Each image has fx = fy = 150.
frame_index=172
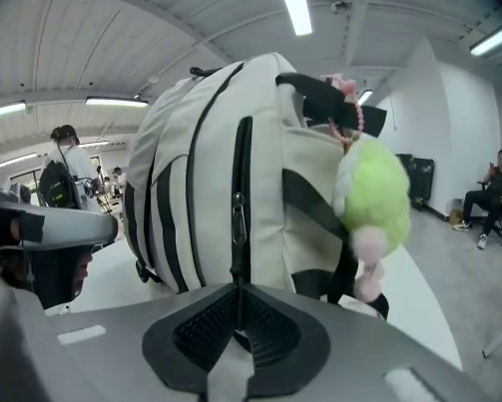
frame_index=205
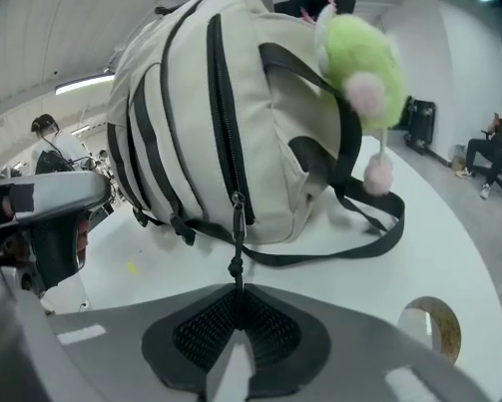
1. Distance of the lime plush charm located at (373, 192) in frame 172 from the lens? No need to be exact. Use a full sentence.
Along the camera's viewing axis, the lime plush charm located at (373, 192) in frame 172 is 0.08 metres out.
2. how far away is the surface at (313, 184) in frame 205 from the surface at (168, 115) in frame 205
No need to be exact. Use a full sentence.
A straight line from the surface at (168, 115) in frame 205 to the surface at (313, 184) in frame 205 would be 0.13 metres long.
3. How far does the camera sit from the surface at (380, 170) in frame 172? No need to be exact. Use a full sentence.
The surface at (380, 170) in frame 172 sits 0.08 metres from the camera.
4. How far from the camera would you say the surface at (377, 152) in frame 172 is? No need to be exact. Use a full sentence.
The scene depth at the surface at (377, 152) in frame 172 is 0.09 metres.
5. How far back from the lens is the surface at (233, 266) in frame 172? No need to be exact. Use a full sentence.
From where the picture was taken, the surface at (233, 266) in frame 172 is about 0.11 metres away.
